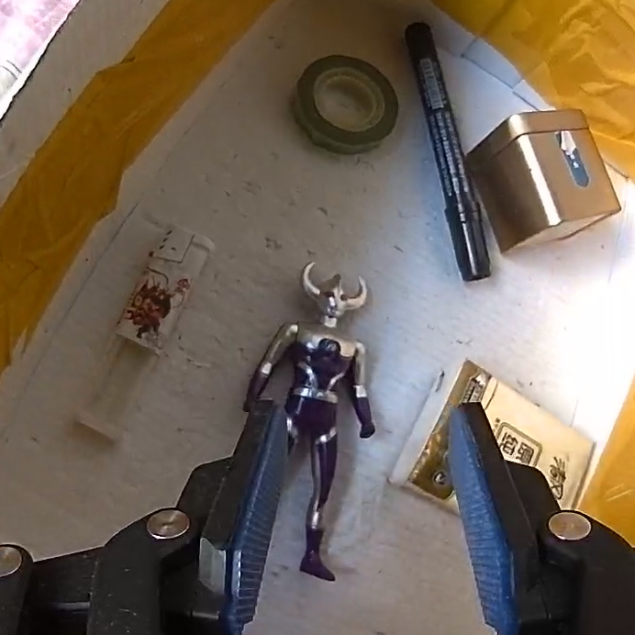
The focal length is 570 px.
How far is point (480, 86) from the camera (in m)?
0.28
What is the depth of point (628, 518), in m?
0.18
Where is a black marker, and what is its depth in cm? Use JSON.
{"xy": [464, 216], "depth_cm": 24.4}
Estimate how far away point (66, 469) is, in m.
0.17
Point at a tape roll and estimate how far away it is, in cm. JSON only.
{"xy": [342, 95], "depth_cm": 24.5}
